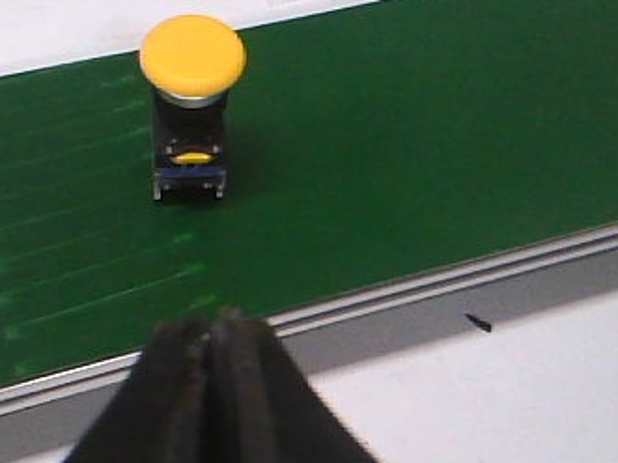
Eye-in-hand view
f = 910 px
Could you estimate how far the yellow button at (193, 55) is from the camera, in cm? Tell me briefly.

The estimated depth of the yellow button at (193, 55) from the camera is 31.7 cm.

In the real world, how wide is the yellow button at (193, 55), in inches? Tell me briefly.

The yellow button at (193, 55) is roughly 1.4 in across.

